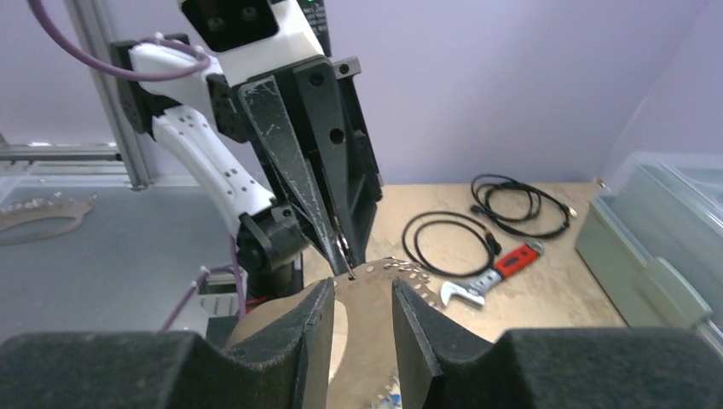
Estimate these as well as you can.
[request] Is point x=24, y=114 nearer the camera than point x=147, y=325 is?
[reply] no
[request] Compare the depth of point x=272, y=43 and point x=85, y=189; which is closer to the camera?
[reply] point x=272, y=43
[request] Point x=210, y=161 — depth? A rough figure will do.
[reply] 483 mm
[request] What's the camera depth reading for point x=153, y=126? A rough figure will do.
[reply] 492 mm
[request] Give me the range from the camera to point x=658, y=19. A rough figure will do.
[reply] 692 mm
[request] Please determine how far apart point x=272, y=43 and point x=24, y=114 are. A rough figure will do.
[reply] 791 mm
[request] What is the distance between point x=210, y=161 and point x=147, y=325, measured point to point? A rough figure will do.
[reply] 238 mm
